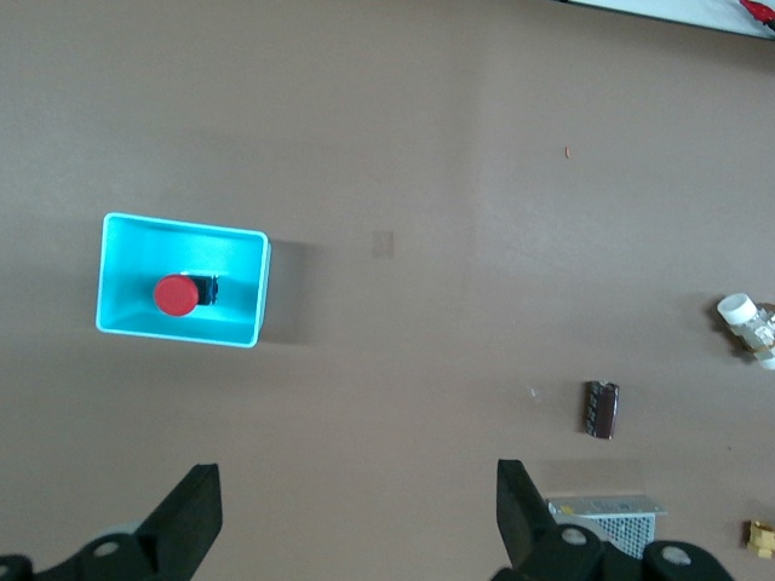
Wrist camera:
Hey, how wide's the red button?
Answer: 1.5 inches
